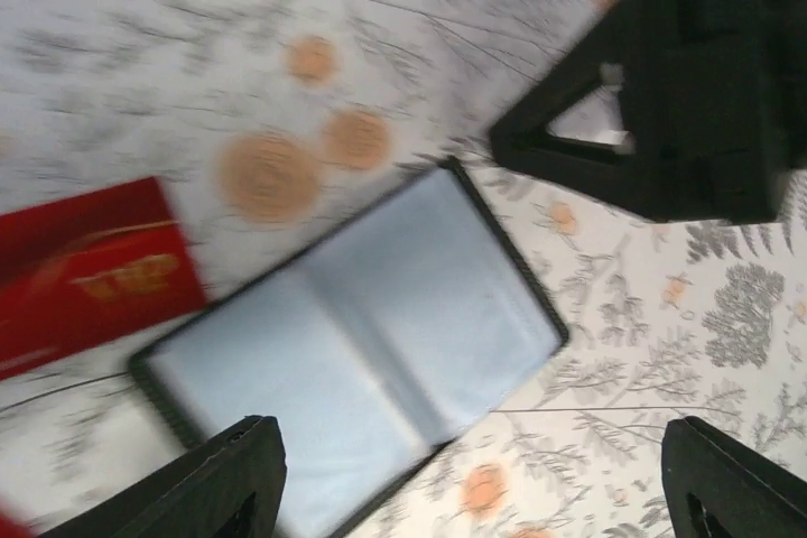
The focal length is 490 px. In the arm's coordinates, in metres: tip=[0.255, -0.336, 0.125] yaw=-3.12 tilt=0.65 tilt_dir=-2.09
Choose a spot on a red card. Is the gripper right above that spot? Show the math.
Red card: pixel (92, 274)
Spot straight below the gripper: (375, 380)
Gap right in the image ≈ -0.103 m
Gap up in the image ≈ 0.042 m
Image right, in the arm's axes = (cos(yaw), sin(yaw)) = (cos(-3.12), sin(-3.12)) = (-1.000, -0.022)
Image up, in the arm's axes = (-sin(yaw), cos(yaw)) = (0.022, -1.000)
Move = gap right · image right + gap up · image up = -0.103 · (-1.000, -0.022) + 0.042 · (0.022, -1.000) = (0.104, -0.040) m
New position = tip + move = (0.255, -0.336) + (0.104, -0.040) = (0.359, -0.376) m
Length of the move = √(0.104² + (-0.040)²) = 0.111 m
Lined up (within 0.02 m)? 0.111 ≥ 0.02, so no
